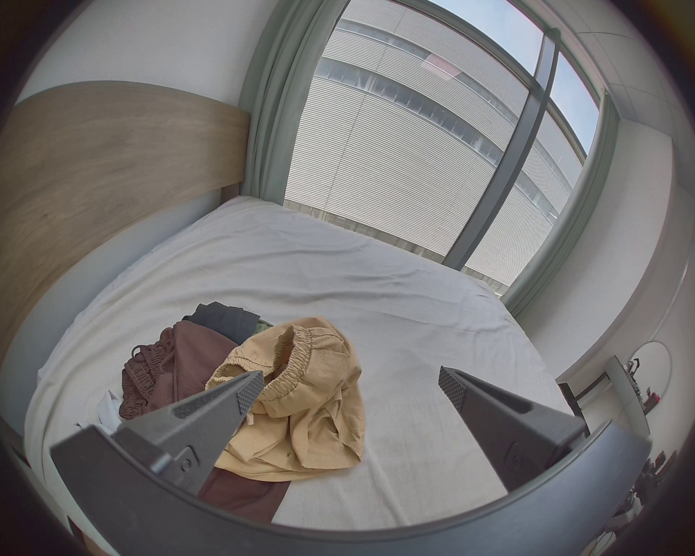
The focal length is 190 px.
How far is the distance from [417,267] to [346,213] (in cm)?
58.3

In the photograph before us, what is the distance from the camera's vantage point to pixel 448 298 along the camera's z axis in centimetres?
87.4

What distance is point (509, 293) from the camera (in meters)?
1.412

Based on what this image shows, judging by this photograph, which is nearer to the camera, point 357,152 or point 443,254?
point 357,152

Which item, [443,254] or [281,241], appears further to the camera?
[443,254]

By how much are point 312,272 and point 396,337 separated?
1.132 ft

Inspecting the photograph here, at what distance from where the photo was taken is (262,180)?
95.6cm

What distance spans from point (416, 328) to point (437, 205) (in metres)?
1.016

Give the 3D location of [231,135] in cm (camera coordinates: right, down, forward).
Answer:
(-55.5, -68.8, 67.4)

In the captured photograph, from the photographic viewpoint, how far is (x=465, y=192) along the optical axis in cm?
115.6

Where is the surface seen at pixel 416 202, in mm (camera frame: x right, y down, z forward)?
(478, -523, 1203)

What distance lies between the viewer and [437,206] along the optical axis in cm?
122.2

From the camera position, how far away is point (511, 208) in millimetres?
1094

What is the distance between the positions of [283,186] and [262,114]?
1.397 feet

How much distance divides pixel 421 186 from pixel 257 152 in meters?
1.038

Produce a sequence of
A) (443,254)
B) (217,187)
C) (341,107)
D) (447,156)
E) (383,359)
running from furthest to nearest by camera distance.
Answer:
(443,254) > (447,156) > (341,107) > (217,187) > (383,359)

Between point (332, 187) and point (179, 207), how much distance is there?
867 millimetres

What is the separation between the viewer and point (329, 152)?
100.9cm

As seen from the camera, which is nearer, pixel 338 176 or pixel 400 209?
pixel 338 176

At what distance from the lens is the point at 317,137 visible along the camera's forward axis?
0.954 m

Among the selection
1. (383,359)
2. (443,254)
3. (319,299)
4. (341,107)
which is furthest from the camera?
(443,254)

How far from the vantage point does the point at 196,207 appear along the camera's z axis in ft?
2.070

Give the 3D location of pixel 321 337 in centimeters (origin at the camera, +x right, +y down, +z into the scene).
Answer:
(-3.8, 8.8, 27.2)
